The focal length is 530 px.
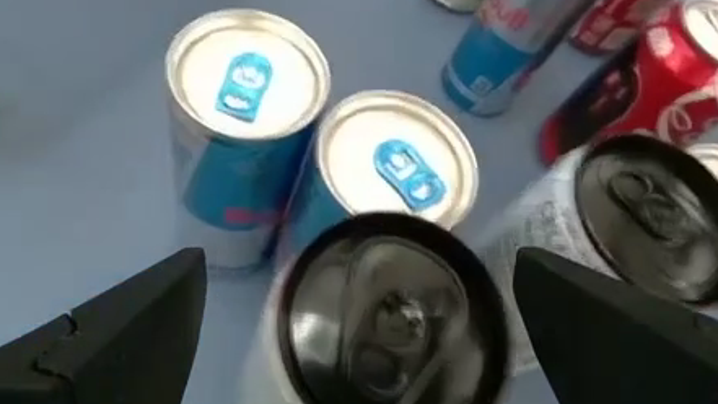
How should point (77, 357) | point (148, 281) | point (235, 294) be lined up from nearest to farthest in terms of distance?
point (77, 357), point (148, 281), point (235, 294)

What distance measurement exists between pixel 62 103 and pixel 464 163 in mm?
243

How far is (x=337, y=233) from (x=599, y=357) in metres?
0.066

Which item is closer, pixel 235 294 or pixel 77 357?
pixel 77 357

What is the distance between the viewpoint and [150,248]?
0.882 feet

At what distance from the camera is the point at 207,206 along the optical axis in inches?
7.41

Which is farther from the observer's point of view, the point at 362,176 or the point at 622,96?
the point at 622,96

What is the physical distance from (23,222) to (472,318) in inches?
9.26

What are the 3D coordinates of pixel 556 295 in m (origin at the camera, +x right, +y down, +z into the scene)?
(0.034, 0.016, 0.095)

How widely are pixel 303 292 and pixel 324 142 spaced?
56mm

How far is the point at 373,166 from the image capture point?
0.167m

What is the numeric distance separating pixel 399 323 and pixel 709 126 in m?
0.237

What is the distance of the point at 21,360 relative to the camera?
59 mm

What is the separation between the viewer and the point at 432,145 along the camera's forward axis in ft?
0.578

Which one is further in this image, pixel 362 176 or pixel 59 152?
pixel 59 152

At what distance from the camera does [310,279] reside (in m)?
0.128

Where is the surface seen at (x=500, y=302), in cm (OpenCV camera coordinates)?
(3.5, 2.5, 13.5)

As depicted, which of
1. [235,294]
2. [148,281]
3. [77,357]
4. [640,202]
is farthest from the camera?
[235,294]

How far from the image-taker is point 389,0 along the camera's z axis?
409 millimetres

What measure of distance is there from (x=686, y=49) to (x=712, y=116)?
3.6cm

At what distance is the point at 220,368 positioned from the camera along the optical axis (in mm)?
253

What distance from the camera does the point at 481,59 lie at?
0.329 m

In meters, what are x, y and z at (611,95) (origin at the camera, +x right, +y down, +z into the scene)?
(0.139, -0.059, 0.302)
